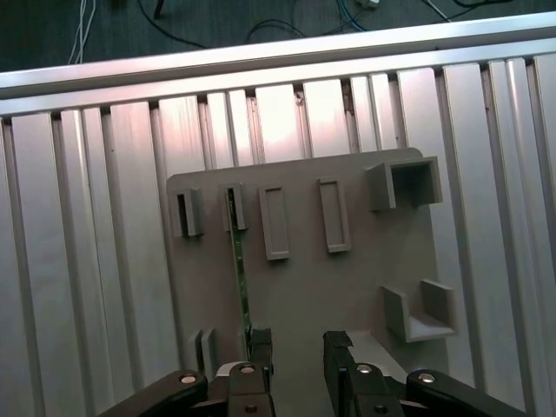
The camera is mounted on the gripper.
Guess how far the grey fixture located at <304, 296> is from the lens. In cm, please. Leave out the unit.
27
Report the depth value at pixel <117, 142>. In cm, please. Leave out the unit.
28
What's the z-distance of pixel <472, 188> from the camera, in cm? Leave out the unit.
29
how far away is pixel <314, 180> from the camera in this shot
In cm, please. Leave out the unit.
27
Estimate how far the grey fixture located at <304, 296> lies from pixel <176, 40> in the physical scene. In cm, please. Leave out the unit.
111
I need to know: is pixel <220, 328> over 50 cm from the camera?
No
